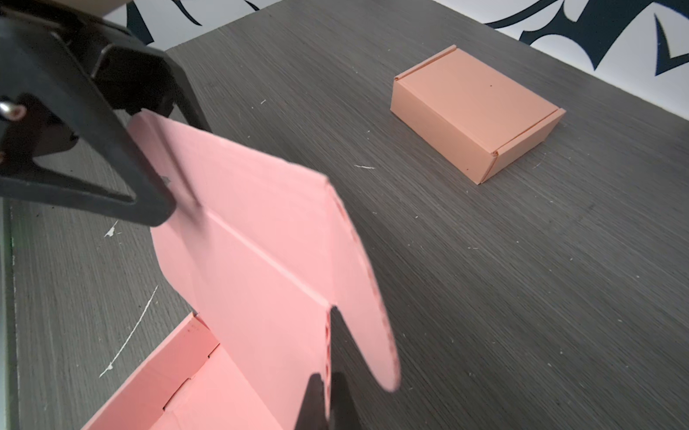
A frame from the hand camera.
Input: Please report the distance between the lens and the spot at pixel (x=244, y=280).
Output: 4.7 in
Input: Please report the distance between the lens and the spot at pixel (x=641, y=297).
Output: 10.1 in
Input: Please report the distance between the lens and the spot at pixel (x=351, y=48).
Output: 19.0 in
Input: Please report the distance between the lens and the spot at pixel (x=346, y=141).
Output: 14.5 in
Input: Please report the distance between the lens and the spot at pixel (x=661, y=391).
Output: 8.7 in
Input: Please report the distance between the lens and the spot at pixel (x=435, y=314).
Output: 10.0 in
